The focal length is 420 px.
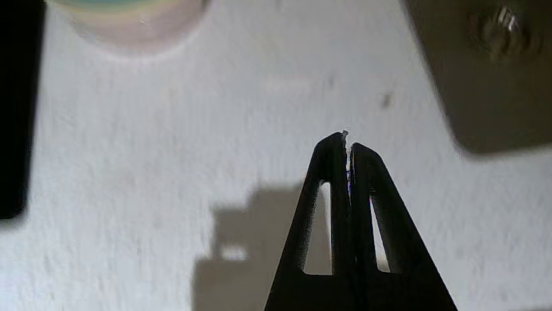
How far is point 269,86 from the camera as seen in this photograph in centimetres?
31.7

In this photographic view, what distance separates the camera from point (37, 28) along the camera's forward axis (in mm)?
347

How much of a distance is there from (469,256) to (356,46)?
0.580ft

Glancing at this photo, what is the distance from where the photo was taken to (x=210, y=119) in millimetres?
307

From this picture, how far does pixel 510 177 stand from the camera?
10.92 inches

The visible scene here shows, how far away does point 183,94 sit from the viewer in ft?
1.037

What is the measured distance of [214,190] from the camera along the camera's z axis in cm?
28.3

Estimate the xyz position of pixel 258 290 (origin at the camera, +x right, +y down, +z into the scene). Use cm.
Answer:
(-1.0, 8.2, 25.3)

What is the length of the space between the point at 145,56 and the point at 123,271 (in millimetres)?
164

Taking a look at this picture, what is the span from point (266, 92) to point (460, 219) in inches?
6.41

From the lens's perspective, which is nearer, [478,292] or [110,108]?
[478,292]

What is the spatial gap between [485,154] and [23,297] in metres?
0.311

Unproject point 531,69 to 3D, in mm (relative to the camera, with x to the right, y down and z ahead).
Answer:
(354, -119, 560)

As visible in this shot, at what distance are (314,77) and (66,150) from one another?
18.4cm

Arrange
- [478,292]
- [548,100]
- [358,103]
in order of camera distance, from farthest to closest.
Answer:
[548,100] > [358,103] > [478,292]

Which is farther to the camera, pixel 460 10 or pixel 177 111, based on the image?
pixel 460 10

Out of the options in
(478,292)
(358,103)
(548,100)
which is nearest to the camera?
(478,292)

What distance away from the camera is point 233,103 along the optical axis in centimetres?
31.1

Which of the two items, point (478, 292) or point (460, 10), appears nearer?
point (478, 292)

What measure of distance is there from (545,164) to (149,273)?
0.274 metres

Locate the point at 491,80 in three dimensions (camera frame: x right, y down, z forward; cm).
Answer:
(29.5, -10.2, 55.7)

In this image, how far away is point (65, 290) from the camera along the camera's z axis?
25.7 cm

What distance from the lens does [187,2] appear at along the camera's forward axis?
31.3cm
